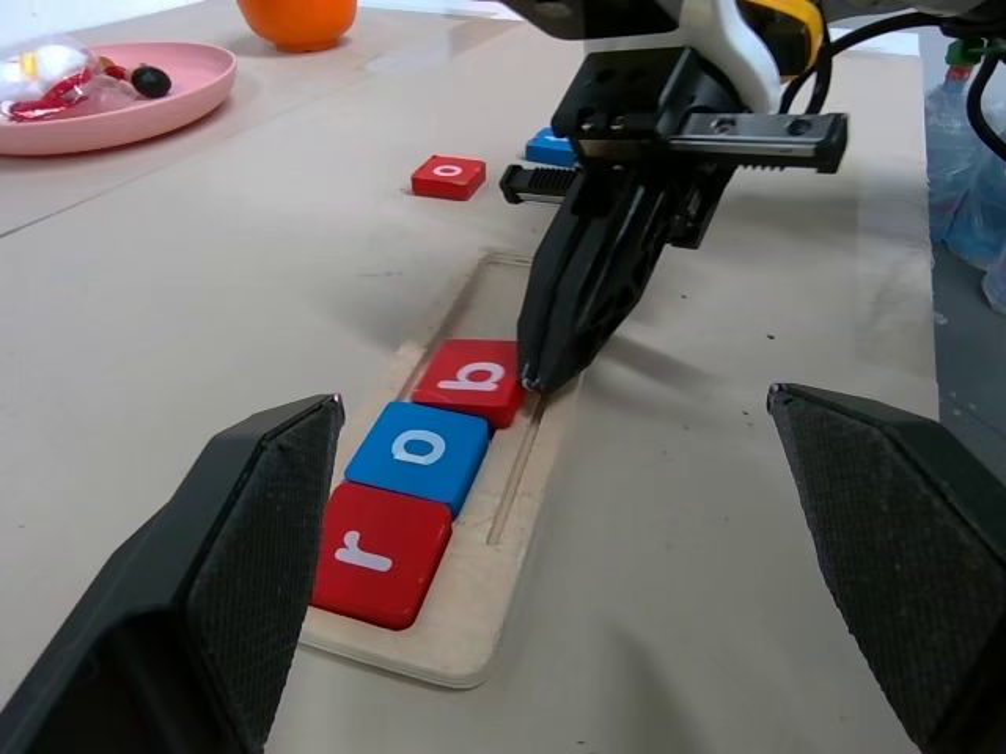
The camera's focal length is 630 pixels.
Question: Taking depth into account, what's the distance between the red block at pixel <469, 377> and the blue block at pixel <420, 451>?
Options: 1.5 cm | 3.1 cm | 2.1 cm
Answer: 3.1 cm

Question: how wide is the red block at pixel <469, 377>, more than 2 cm?
Options: Yes | No
Answer: Yes

